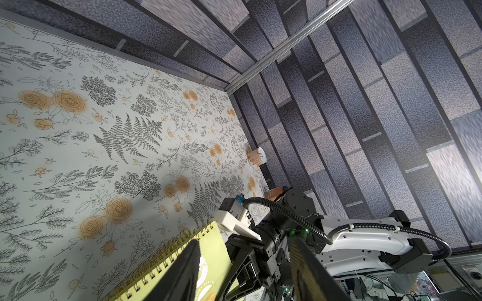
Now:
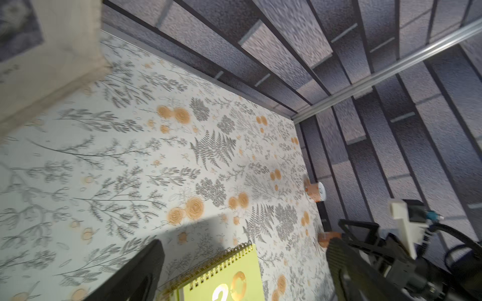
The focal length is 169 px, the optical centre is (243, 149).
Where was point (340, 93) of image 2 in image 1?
[265, 58]
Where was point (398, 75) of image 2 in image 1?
[309, 37]
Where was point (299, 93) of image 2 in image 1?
[226, 61]
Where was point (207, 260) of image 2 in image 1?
[148, 259]
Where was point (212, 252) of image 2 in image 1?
[153, 249]
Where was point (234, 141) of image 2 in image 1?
[159, 123]
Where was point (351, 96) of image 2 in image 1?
[274, 61]
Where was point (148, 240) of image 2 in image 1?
[54, 269]
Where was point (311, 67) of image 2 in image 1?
[231, 31]
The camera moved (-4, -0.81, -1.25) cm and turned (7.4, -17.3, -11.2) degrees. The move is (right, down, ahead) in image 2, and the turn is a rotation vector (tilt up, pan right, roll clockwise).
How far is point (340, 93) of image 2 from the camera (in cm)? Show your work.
In image 1: (265, 58)
Lens distortion: small, but non-square pixels can throw off triangulation
Depth ≈ 81.1 cm
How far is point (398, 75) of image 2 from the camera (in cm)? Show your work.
In image 1: (309, 37)
Lens distortion: small, but non-square pixels can throw off triangulation
Depth ≈ 69.3 cm
